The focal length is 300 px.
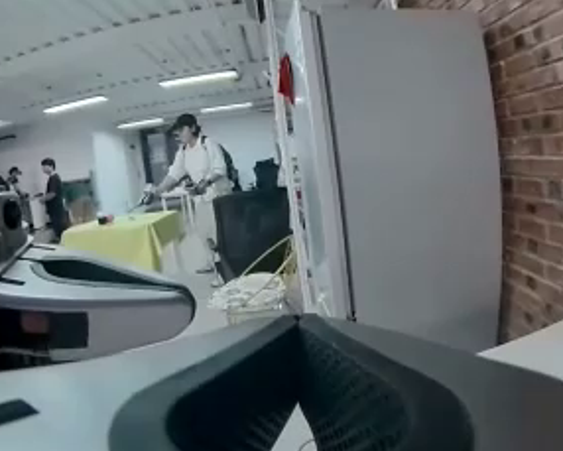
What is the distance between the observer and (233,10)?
9.215ft

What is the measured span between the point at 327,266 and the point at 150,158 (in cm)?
415.2

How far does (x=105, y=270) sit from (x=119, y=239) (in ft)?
7.393

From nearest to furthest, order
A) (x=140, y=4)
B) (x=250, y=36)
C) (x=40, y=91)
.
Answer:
1. (x=140, y=4)
2. (x=250, y=36)
3. (x=40, y=91)

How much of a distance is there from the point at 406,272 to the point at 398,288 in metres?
0.049

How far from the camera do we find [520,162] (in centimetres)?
70.4

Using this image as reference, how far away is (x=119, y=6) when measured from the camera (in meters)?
2.394

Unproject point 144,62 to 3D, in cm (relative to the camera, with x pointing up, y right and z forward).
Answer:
(233.5, -205.9, 377.8)

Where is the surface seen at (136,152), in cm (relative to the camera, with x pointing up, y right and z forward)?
(108.3, -227.0, 432.4)

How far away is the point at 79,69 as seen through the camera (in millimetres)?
3556

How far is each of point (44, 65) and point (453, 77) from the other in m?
4.835

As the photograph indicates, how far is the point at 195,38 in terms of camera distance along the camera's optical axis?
3343mm

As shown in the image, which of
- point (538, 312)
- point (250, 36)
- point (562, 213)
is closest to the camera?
point (562, 213)

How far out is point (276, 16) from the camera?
4.222 ft

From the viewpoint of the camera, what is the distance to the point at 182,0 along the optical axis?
253.4 cm

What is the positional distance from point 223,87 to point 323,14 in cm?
388.0

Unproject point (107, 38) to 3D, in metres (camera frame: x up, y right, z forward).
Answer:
(2.171, -2.154, 2.894)

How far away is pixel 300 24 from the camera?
2.019 feet

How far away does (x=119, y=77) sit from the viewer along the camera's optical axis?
4.053 m

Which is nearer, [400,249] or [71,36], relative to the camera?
[400,249]

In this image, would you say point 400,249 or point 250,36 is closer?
point 400,249

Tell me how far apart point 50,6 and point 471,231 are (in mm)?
3780
